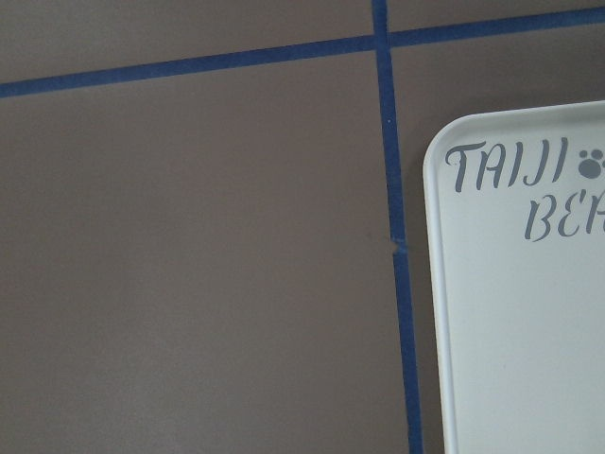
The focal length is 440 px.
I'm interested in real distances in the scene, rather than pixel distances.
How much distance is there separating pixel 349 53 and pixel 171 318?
0.221 m

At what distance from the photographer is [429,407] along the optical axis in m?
0.308

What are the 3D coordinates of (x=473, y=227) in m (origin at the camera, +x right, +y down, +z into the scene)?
(0.113, -0.001, 0.293)

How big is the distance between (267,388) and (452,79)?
247 mm

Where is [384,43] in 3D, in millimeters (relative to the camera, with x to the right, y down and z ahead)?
(53, -122, 289)

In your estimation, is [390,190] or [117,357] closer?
[390,190]

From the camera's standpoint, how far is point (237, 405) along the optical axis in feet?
1.044

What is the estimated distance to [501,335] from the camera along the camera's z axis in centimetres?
29.6

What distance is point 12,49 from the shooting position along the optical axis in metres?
0.308

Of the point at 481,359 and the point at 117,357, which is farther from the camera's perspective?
the point at 117,357

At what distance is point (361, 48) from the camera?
29.0cm

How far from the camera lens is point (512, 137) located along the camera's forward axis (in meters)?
0.286

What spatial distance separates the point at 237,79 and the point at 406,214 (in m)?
0.146

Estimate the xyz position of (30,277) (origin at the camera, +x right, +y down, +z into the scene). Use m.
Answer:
(-0.200, 0.035, 0.323)

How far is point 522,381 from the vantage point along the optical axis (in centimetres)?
29.8

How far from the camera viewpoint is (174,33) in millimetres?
298

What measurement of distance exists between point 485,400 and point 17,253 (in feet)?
1.147

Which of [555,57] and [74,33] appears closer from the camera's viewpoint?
[555,57]

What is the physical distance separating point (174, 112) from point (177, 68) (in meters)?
0.029

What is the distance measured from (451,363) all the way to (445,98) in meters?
0.178

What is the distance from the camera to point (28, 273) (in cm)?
32.2
